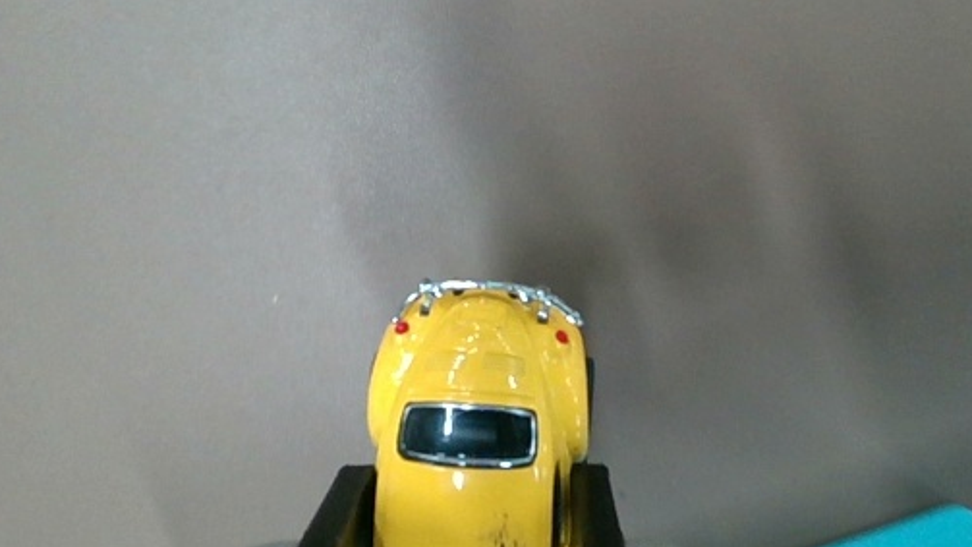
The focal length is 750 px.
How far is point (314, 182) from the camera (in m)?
0.263
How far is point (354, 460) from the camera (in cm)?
27.4
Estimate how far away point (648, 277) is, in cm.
27.1
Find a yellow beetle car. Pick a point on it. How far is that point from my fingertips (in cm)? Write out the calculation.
Where the fingertips would meet: pixel (471, 506), depth ≈ 16.4 cm
Yellow beetle car: pixel (474, 497), depth ≈ 13.6 cm
Ahead = object depth - fingertip depth = 13.6 - 16.4 = -2.8 cm
Right of the fingertips ≈ 0.2 cm
Down from the fingertips ≈ -1.2 cm
Distance = sqrt(ahead^2 + right^2 + down^2) = sqrt((-2.8)^2 + 0.2^2 + (-1.2)^2) = 3.1 cm
